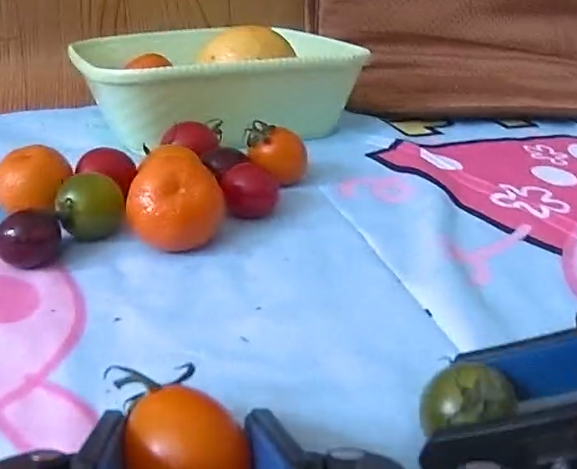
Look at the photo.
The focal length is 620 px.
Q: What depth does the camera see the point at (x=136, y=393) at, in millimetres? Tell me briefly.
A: The camera sees the point at (x=136, y=393) at a depth of 179 millimetres.
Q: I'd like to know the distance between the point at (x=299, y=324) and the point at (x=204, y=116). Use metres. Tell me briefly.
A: Taking depth into account, the point at (x=299, y=324) and the point at (x=204, y=116) are 0.165 metres apart.
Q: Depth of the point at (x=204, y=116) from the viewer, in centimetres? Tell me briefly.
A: The camera sees the point at (x=204, y=116) at a depth of 34.0 centimetres.
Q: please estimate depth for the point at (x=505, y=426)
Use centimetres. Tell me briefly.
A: The estimated depth of the point at (x=505, y=426) from the camera is 13.9 centimetres.
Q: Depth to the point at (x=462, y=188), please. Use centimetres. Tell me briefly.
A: From the lens, the point at (x=462, y=188) is about 32.4 centimetres away.
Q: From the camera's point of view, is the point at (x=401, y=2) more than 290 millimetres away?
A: yes
